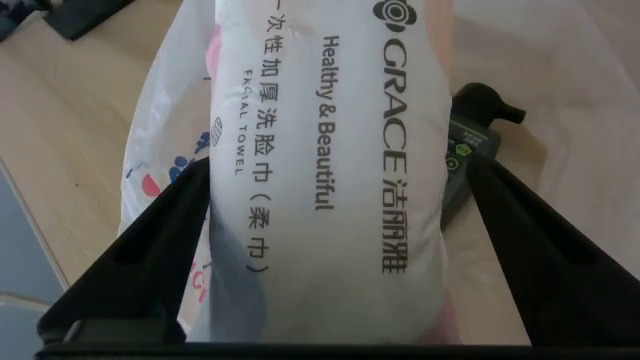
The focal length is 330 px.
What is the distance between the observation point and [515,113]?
0.22m

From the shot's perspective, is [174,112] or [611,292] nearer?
[611,292]

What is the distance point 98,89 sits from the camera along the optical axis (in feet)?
1.42

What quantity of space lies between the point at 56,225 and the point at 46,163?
0.10 meters

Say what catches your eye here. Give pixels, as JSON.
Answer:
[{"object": "white pack", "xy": [330, 150]}, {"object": "towel pack", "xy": [330, 170]}]

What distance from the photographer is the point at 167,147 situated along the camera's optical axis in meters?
0.14

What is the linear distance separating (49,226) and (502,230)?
373 millimetres

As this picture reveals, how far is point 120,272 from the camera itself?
0.07 metres

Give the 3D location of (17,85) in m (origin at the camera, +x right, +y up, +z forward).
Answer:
(-0.461, 0.143, 0.495)

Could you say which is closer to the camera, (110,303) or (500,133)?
(110,303)

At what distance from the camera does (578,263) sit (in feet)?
0.26

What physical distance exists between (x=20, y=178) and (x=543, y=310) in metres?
0.48

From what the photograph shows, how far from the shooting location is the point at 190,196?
99 mm

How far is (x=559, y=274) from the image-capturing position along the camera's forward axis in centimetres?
7.6

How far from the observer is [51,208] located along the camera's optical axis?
318mm

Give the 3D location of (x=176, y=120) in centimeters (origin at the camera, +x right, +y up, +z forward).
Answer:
(-6.3, 2.6, 14.4)

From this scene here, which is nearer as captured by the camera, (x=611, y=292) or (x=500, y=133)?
(x=611, y=292)
